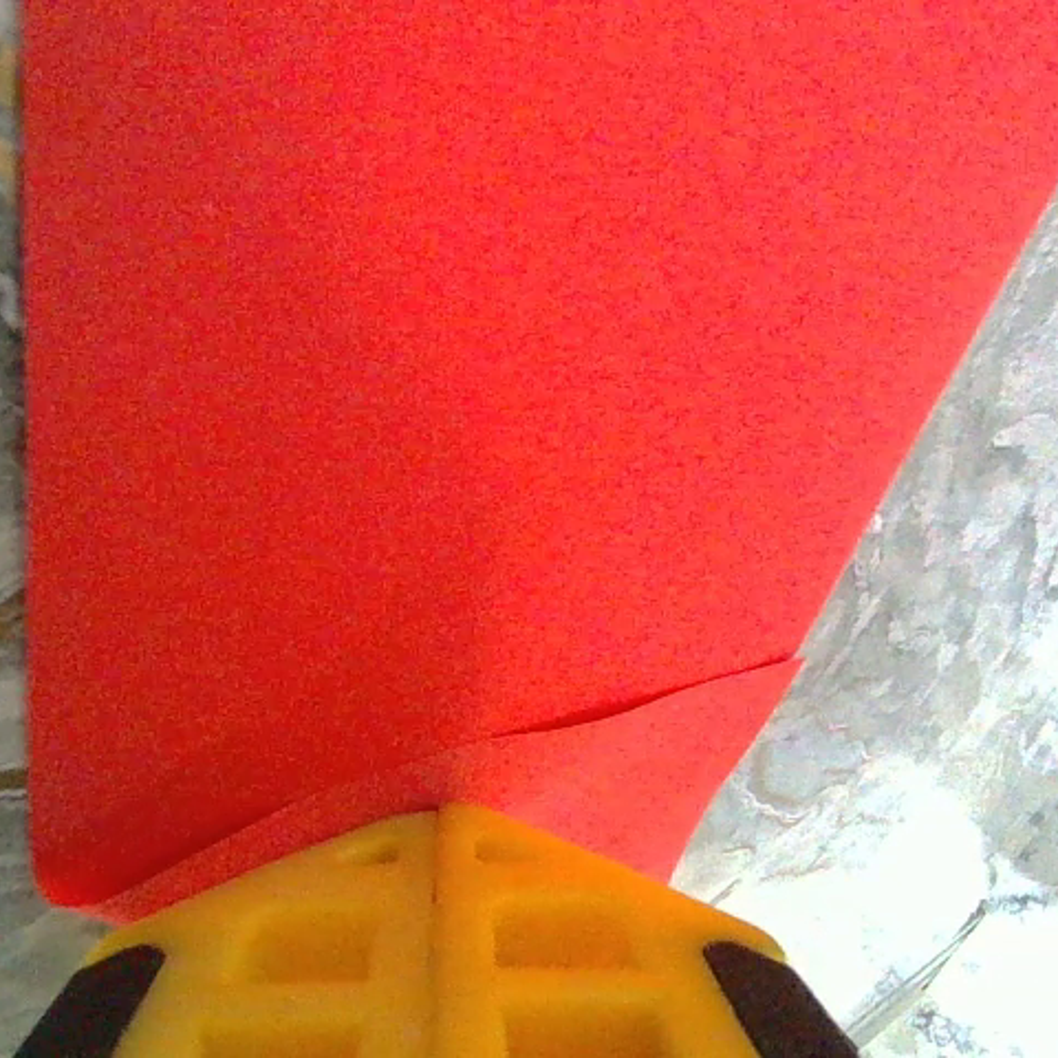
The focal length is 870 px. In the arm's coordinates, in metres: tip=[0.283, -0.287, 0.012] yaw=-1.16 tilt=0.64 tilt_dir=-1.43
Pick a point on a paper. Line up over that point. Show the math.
Paper: pixel (448, 397)
Spot straight below the gripper: (420, 848)
Gap right in the picture: about 0.003 m
Gap up in the picture: about 0.053 m
Picture right, in the arm's axes = (cos(yaw), sin(yaw)) = (cos(-1.16), sin(-1.16)) = (0.399, -0.917)
Picture up, in the arm's axes = (-sin(yaw), cos(yaw)) = (0.917, 0.399)
Move = gap right * picture right + gap up * picture up = 0.003 * (0.399, -0.917) + 0.053 * (0.917, 0.399) = (0.050, 0.018) m
New position = tip + move = (0.283, -0.287) + (0.050, 0.018) = (0.333, -0.269) m
Length of the move = sqrt(0.050^2 + 0.018^2) = 0.053 m
Lined up already (within 0.02 m)? 0.053 >= 0.02, so no
